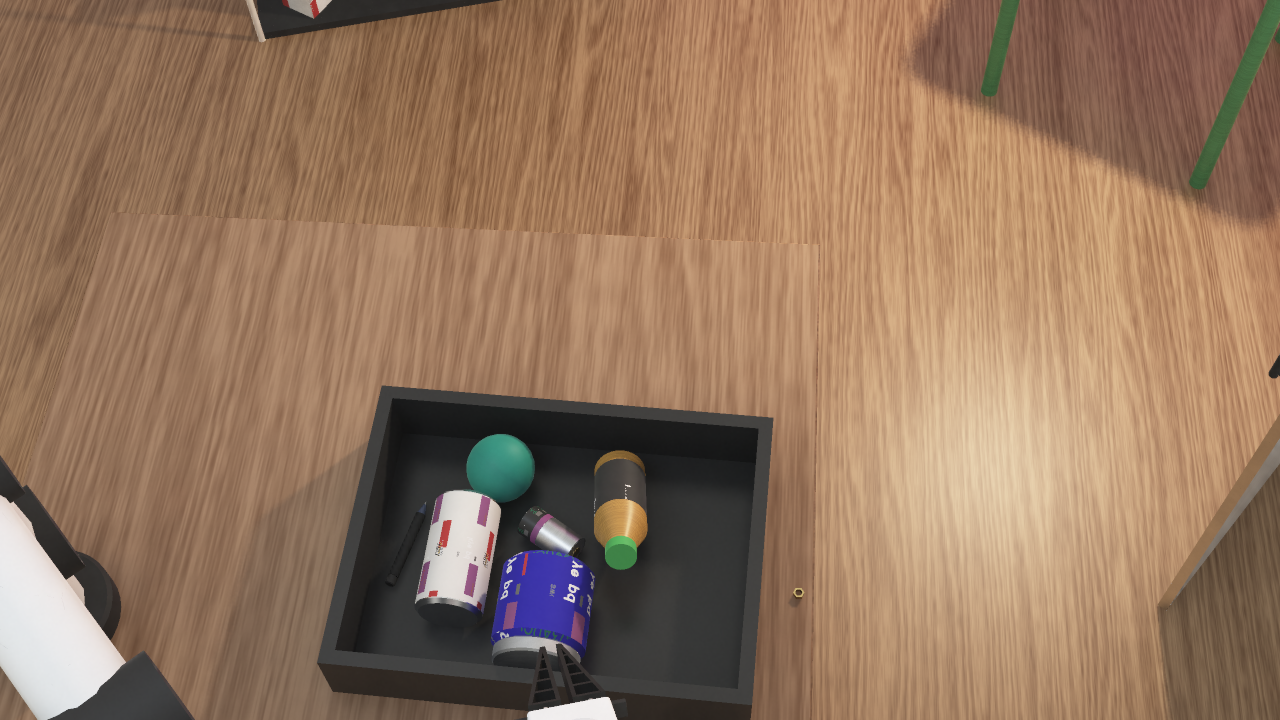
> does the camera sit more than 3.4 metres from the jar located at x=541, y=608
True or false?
false
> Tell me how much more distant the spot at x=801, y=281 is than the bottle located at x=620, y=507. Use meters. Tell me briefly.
0.25 metres, approximately.
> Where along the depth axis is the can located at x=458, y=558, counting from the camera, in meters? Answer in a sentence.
The camera is 1.48 metres from the can located at x=458, y=558.
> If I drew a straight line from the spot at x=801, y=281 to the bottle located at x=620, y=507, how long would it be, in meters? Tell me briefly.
Close to 0.39 metres.
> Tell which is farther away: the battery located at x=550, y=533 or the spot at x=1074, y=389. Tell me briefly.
The spot at x=1074, y=389, by depth.
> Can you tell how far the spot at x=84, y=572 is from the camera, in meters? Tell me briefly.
Around 1.52 metres.
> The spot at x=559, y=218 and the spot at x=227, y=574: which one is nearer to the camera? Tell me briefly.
Looks like the spot at x=227, y=574.
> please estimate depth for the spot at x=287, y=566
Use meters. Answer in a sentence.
I'd estimate 1.56 metres.
